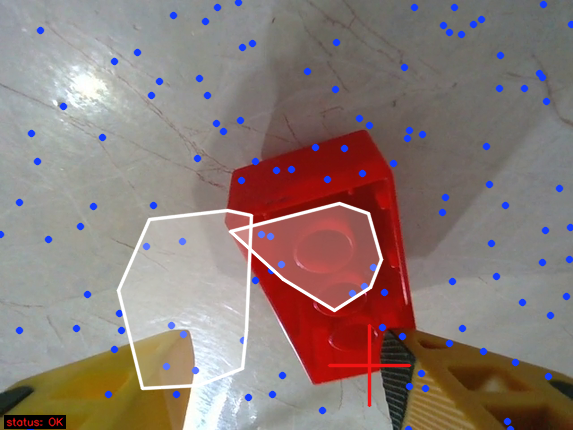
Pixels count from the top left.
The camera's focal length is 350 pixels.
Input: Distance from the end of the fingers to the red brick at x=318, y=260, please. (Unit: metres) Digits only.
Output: 0.032
